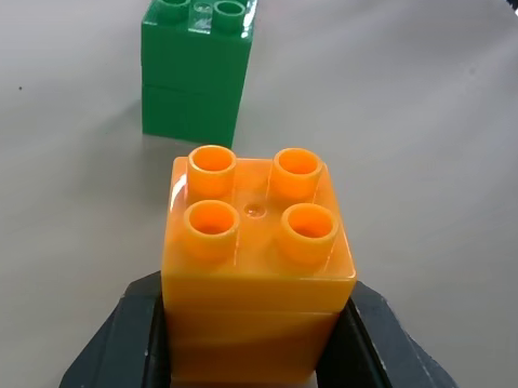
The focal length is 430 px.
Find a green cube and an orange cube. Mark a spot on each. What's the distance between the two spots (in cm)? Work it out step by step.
Green cube: at (194, 74), depth ≈ 13.0 cm
Orange cube: at (251, 266), depth ≈ 7.1 cm
Offset in the image plane ≈ 5.9 cm
Depth offset = 13.0 - 7.1 = 5.9 cm
Straight-line distance = √(offset in the image plane² + depth offset²) = √(5.9² + 5.9²) = 8.3 cm
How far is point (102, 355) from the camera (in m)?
0.067
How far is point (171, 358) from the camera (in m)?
0.087
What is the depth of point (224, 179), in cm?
8.0
